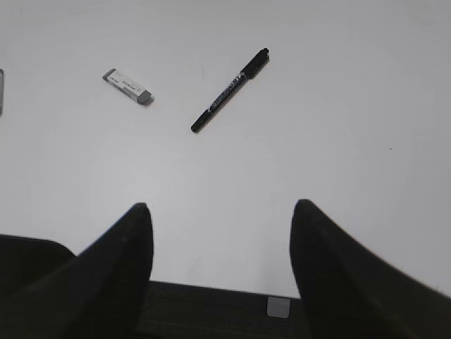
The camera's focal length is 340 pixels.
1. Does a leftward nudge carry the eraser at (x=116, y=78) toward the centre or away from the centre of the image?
away from the centre
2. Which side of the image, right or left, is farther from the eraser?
right
